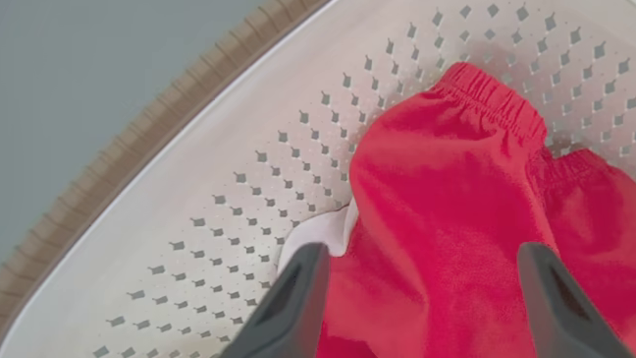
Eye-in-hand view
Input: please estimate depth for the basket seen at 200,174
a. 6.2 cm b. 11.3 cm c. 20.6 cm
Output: c. 20.6 cm
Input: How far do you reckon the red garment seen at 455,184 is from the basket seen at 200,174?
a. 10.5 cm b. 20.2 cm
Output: a. 10.5 cm
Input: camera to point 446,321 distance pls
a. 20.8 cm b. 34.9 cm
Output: a. 20.8 cm
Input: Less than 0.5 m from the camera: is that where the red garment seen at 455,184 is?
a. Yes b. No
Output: a. Yes
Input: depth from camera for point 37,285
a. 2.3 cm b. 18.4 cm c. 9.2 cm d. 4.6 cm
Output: b. 18.4 cm
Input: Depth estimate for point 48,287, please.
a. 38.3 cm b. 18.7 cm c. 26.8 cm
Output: b. 18.7 cm
